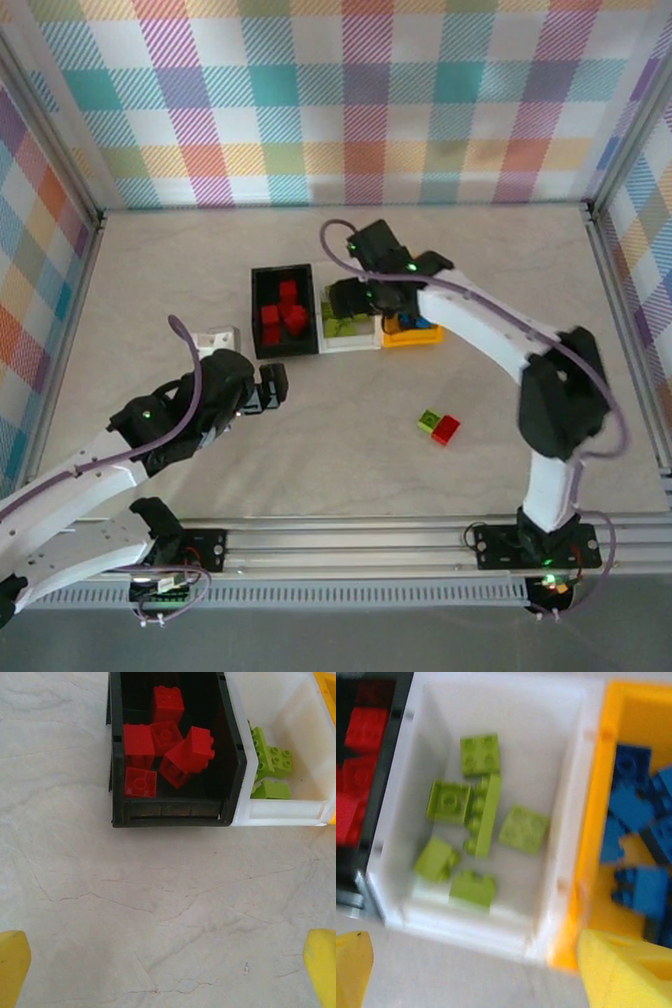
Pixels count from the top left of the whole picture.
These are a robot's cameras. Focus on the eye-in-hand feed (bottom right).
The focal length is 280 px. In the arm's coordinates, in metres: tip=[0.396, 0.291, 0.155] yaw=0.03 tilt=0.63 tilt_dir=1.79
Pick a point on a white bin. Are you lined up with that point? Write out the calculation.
White bin: at (567, 847)
Spot straight below the gripper: (493, 912)
Error right in the picture ≈ 0.044 m
Error up in the picture ≈ 0.041 m
Picture right, in the arm's axes = (cos(yaw), sin(yaw)) = (cos(0.03), sin(0.03)) = (1.000, 0.030)
Picture up, in the arm's axes = (-sin(yaw), cos(yaw)) = (-0.030, 1.000)
Move = error right · picture right + error up · picture up = 0.044 · (1.000, 0.030) + 0.041 · (-0.030, 1.000) = (0.043, 0.042) m
Goal = tip + move = (0.396, 0.291) + (0.043, 0.042) = (0.439, 0.333) m
Distance to move = √(0.043² + 0.042²) = 0.060 m
Lined up (within 0.02 m)? 0.060 ≥ 0.02, so no
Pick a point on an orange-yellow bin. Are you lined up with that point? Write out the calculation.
Orange-yellow bin: at (598, 812)
Spot straight below the gripper: (493, 912)
Error right in the picture ≈ 0.063 m
Error up in the picture ≈ 0.059 m
Picture right, in the arm's axes = (cos(yaw), sin(yaw)) = (cos(0.03), sin(0.03)) = (1.000, 0.030)
Picture up, in the arm's axes = (-sin(yaw), cos(yaw)) = (-0.030, 1.000)
Move = error right · picture right + error up · picture up = 0.063 · (1.000, 0.030) + 0.059 · (-0.030, 1.000) = (0.061, 0.061) m
Goal = tip + move = (0.396, 0.291) + (0.061, 0.061) = (0.457, 0.352) m
Distance to move = √(0.061² + 0.061²) = 0.086 m
Lined up (within 0.02 m)? 0.086 ≥ 0.02, so no
